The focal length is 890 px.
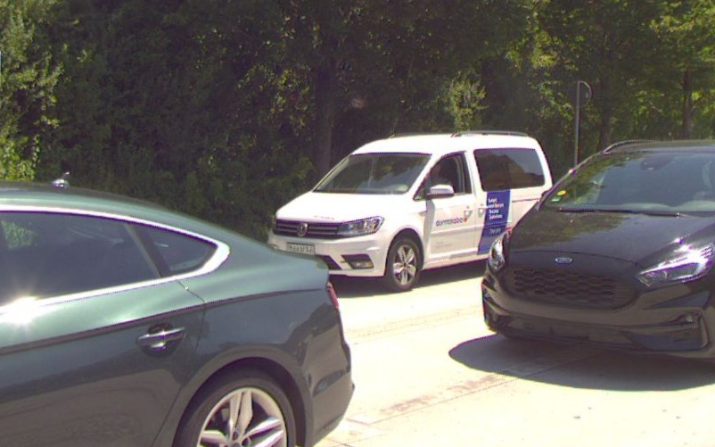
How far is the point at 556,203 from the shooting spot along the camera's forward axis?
7571 mm

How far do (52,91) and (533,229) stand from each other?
994cm

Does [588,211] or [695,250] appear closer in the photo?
[695,250]

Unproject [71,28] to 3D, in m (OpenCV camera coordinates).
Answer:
(-5.21, -3.40, 15.42)

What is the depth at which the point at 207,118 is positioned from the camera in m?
17.0

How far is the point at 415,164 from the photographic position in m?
13.1

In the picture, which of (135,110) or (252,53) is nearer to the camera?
(135,110)

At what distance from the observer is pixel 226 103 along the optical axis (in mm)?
17851

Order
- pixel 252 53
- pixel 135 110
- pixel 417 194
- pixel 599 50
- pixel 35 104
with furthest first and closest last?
pixel 599 50 → pixel 252 53 → pixel 135 110 → pixel 35 104 → pixel 417 194

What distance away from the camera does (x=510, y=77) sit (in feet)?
84.4

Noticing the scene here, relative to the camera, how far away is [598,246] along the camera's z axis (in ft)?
21.1

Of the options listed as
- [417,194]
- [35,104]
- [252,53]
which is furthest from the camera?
[252,53]

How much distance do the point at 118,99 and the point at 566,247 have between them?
11.4 m

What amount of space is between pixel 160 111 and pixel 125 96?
2.51 ft

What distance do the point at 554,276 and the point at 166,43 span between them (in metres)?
11.8

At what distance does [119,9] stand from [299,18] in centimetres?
348

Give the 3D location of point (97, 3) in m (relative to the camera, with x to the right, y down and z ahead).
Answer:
(-5.42, -4.42, 17.70)

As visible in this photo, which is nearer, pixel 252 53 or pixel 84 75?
pixel 84 75

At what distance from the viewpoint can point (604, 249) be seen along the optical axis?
6.43m

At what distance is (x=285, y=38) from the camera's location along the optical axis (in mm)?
15756

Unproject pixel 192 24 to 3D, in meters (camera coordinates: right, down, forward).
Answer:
(-3.17, -3.67, 16.56)

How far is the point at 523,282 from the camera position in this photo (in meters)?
6.75

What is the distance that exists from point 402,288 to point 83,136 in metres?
7.39
